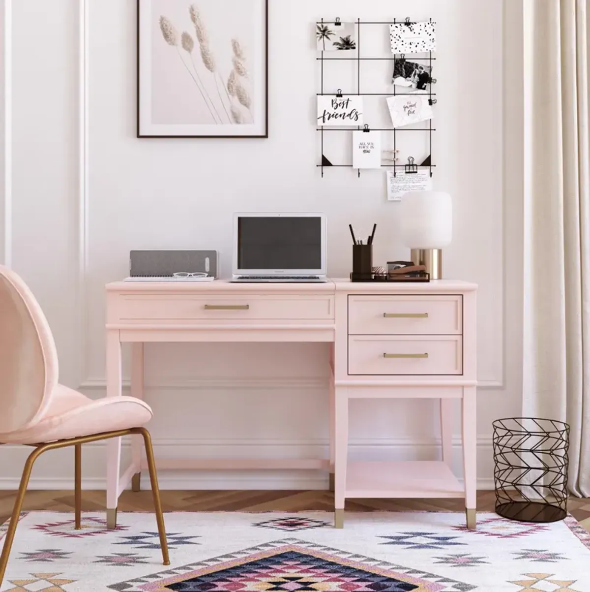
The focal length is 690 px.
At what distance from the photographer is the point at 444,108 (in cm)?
270

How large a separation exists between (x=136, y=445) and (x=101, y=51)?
153 cm

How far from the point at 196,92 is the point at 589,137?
1498 millimetres

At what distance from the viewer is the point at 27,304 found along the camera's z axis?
5.44ft

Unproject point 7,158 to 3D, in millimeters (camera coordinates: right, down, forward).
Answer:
(-1121, -535, 2688)

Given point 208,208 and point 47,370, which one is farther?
point 208,208

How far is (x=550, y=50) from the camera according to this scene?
2.58m

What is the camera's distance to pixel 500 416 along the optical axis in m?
2.73

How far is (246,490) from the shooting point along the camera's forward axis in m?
2.68

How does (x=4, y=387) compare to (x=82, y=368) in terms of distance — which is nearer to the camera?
(x=4, y=387)

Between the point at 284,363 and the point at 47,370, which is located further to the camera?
the point at 284,363

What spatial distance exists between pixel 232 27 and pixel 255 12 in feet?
0.36

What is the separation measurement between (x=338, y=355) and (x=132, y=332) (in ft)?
2.20

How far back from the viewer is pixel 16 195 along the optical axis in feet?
8.86

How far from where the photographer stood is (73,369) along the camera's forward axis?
107 inches

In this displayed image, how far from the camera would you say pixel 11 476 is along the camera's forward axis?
106 inches

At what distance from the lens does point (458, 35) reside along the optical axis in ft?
8.82

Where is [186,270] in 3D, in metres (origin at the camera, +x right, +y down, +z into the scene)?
(-0.39, -0.09, 2.46)

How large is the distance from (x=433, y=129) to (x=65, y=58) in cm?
146

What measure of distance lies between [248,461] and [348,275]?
817 mm

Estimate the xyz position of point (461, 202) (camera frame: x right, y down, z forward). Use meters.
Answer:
(0.65, -0.37, 2.71)
